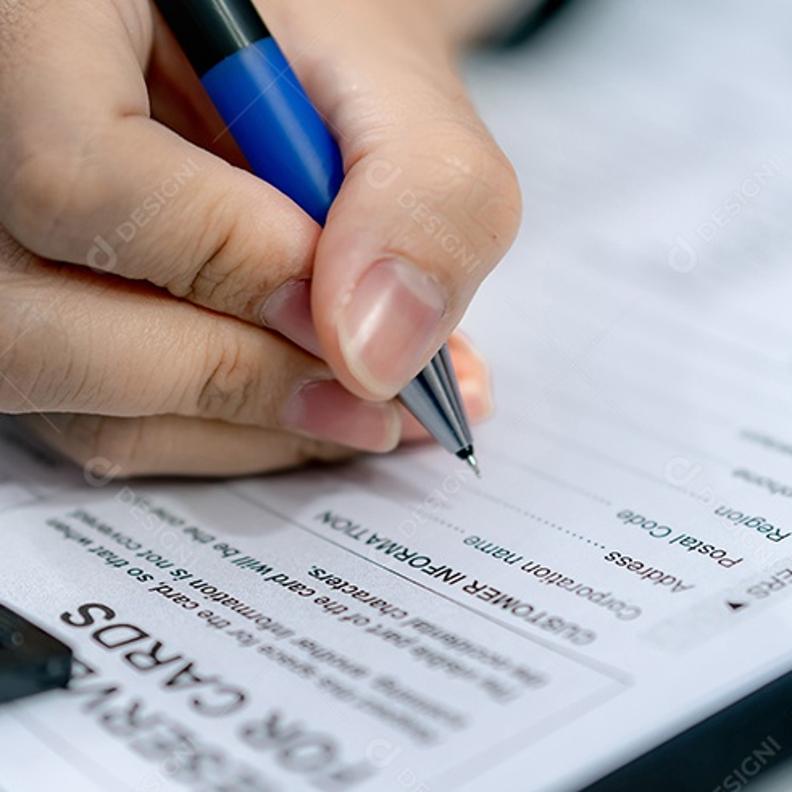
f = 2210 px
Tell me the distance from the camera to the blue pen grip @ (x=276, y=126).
I'd say 29 cm.
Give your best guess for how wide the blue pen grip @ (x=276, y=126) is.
1 cm or so.
